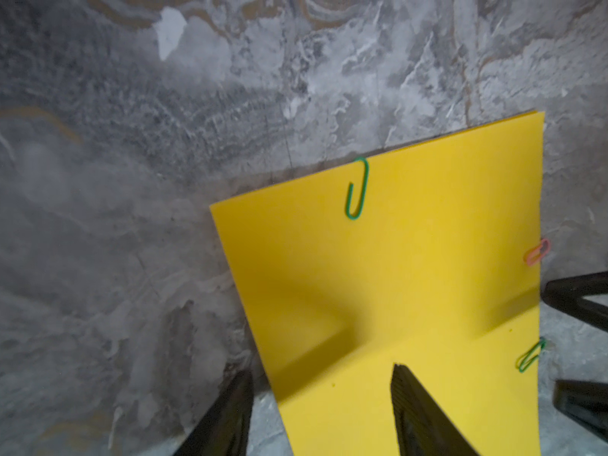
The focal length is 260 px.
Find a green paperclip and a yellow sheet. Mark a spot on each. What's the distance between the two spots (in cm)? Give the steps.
Green paperclip: pixel (525, 361), depth: about 14.8 cm
Yellow sheet: pixel (411, 285), depth: about 10.9 cm
Gap across the image: about 9.3 cm
Depth gap = 14.8 - 10.9 = 3.9 cm
Straight-line distance = sqrt(gap across the image^2 + depth gap^2) = sqrt(9.3^2 + 3.9^2) = 10.1 cm
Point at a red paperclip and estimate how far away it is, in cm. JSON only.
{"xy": [533, 255], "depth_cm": 13.4}
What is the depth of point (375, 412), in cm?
11.6
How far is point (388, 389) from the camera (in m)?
0.116
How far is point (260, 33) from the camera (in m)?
0.077
